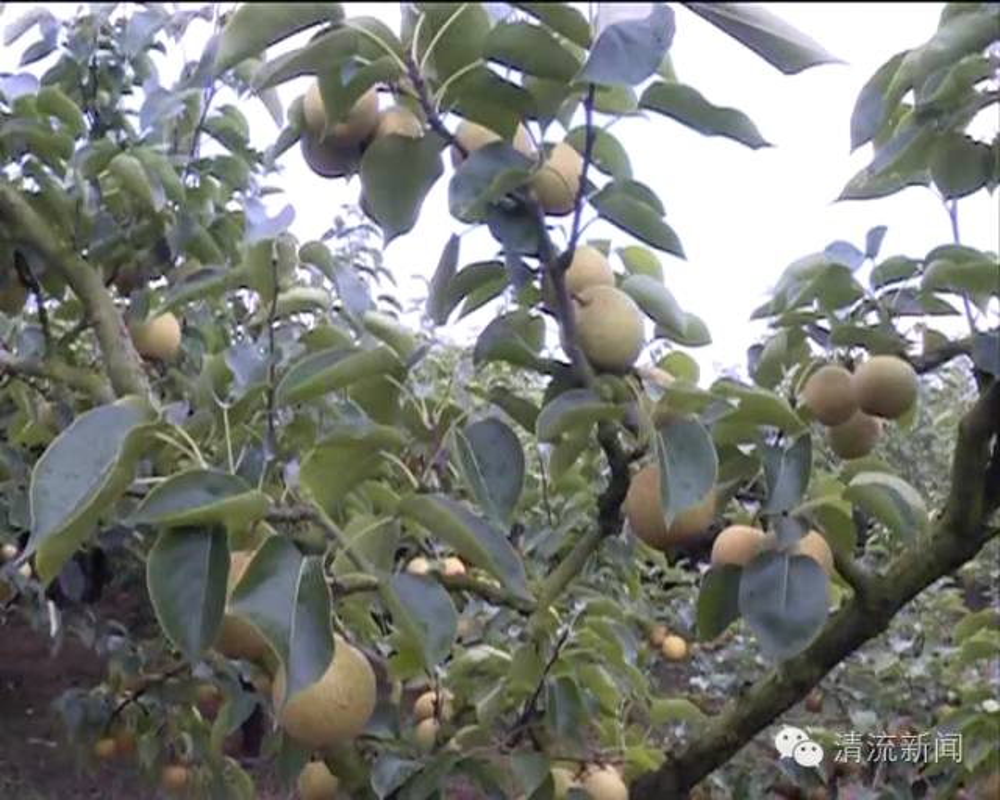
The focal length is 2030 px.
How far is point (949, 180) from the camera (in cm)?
165.6
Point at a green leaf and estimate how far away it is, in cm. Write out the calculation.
Position in the image: (83, 478)
Edge pixels: (35, 566), (132, 397)
Size in the image = sqrt((132 - 35)^2 + (566 - 397)^2) = 195 px
True size: about 13.3 cm
Depth = focal length * true size / size in the image = 2030 * 13.3 / 195 = 138.5 cm
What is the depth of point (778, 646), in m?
1.53
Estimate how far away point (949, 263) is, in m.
1.62
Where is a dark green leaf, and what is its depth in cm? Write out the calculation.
Position in the image: (288, 610)
Edge pixels: (266, 539), (311, 683)
Size in the image = sqrt((311 - 266)^2 + (683 - 539)^2) = 151 px
True size: about 10.1 cm
Depth = focal length * true size / size in the image = 2030 * 10.1 / 151 = 135.8 cm
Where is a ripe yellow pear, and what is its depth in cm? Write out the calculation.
Position in the image: (328, 700)
Edge pixels: (288, 733), (371, 667)
Size in the image = sqrt((371 - 288)^2 + (733 - 667)^2) = 106 px
True size: about 7.9 cm
Depth = focal length * true size / size in the image = 2030 * 7.9 / 106 = 151.3 cm
